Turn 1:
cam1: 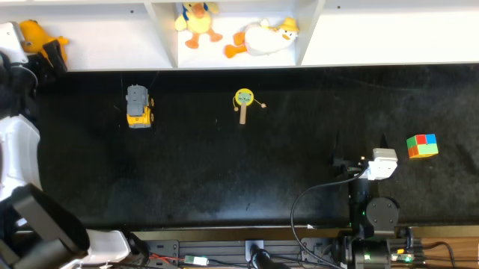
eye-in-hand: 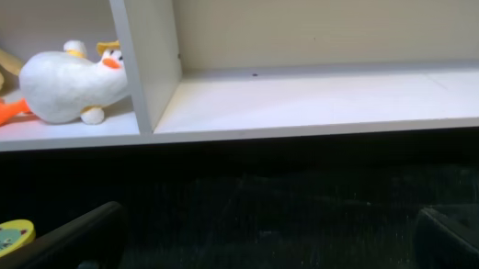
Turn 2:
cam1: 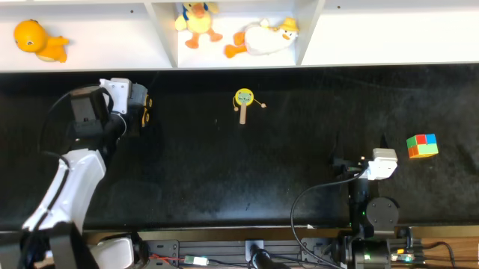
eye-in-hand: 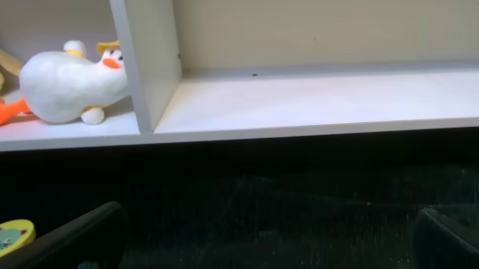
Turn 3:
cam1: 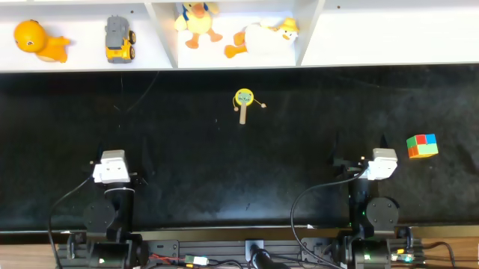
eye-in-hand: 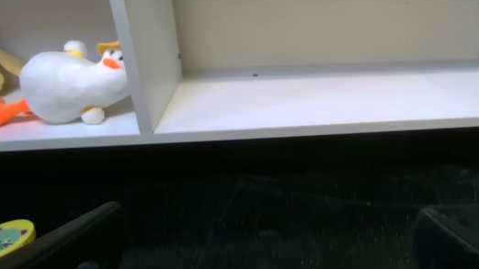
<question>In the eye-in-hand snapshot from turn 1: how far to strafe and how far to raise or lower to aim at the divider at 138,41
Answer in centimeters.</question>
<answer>left by 12.6 centimeters, up by 0.3 centimeters</answer>
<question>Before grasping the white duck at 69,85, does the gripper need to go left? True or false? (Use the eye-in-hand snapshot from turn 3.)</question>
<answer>true</answer>
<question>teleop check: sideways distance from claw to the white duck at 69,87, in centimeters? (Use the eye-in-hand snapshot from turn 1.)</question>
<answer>left by 20.6 centimeters</answer>
